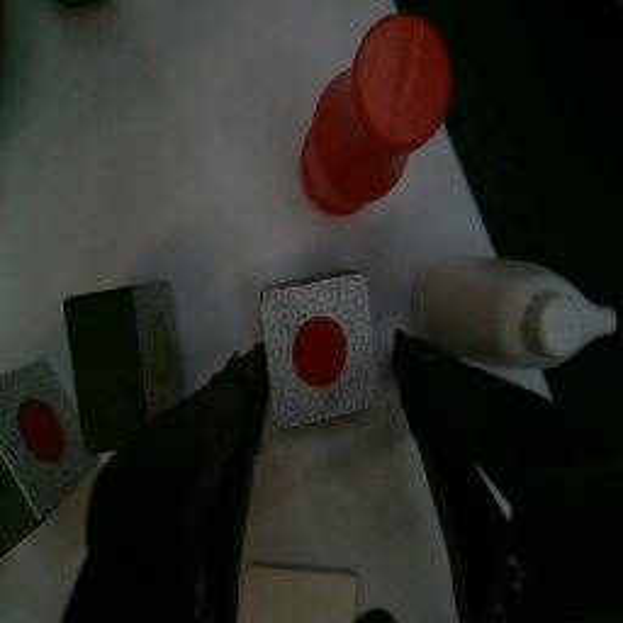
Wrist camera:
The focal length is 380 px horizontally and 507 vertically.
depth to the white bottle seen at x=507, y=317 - 108 millimetres
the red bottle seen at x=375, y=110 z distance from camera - 83 millimetres
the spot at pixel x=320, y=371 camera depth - 129 millimetres
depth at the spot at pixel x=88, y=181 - 155 millimetres
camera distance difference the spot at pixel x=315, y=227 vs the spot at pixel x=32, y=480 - 36 millimetres
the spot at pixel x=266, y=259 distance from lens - 159 millimetres
